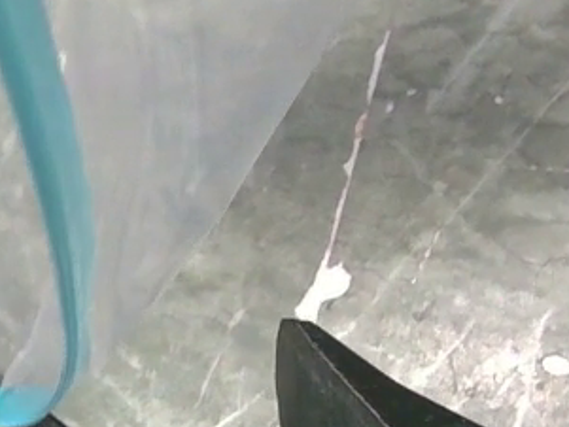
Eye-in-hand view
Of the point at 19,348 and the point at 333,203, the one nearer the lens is the point at 333,203.
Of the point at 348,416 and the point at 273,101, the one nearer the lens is the point at 348,416.
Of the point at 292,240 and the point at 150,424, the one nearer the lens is the point at 292,240.
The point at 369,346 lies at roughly 297 mm from the camera.
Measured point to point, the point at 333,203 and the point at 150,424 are 139 mm apart.
